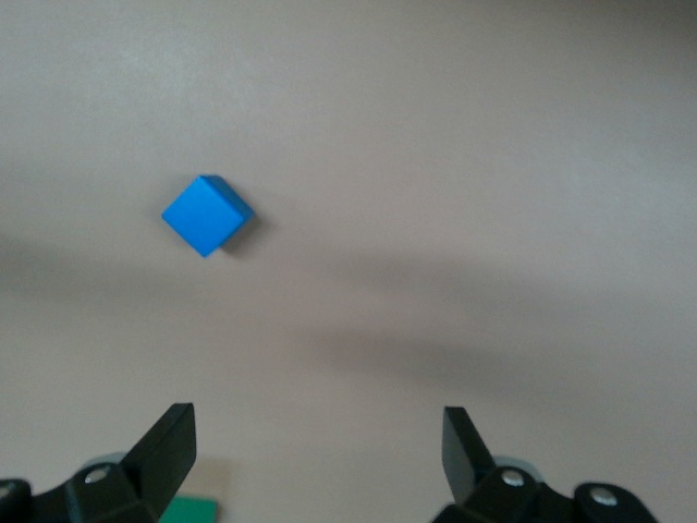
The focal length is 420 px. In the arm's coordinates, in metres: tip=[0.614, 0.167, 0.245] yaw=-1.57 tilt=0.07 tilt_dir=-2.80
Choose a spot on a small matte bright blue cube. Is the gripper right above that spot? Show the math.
Small matte bright blue cube: pixel (209, 211)
Where the gripper would land: (331, 278)
Gap right in the image ≈ -0.097 m
Gap up in the image ≈ 0.069 m
Image right, in the arm's axes = (cos(yaw), sin(yaw)) = (cos(-1.57), sin(-1.57)) = (0.001, -1.000)
Image up, in the arm's axes = (-sin(yaw), cos(yaw)) = (1.000, 0.001)
Move = gap right · image right + gap up · image up = -0.097 · (0.001, -1.000) + 0.069 · (1.000, 0.001) = (0.069, 0.097) m
Goal = tip + move = (0.614, 0.167) + (0.069, 0.097) = (0.683, 0.264) m
Length of the move = √(0.069² + 0.097²) = 0.119 m
Lined up (within 0.02 m)? 0.119 ≥ 0.02, so no
